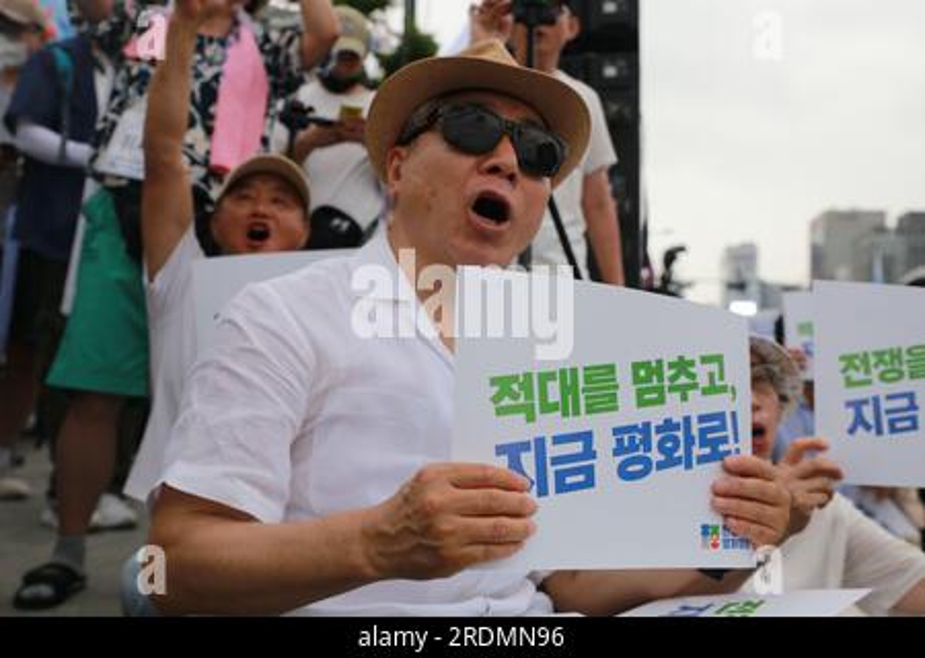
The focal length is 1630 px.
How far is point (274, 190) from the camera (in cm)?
329.5
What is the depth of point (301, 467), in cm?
202.2
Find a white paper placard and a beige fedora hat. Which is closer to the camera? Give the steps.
White paper placard: pixel (590, 422), depth ≈ 192.4 cm
Beige fedora hat: pixel (475, 77), depth ≈ 221.3 cm
Depths: 192.4 < 221.3
Closer to the camera: white paper placard
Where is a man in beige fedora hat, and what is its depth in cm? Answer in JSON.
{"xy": [379, 412], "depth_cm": 202.3}
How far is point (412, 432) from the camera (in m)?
2.04
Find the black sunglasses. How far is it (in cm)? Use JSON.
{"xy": [488, 134], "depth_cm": 215.0}
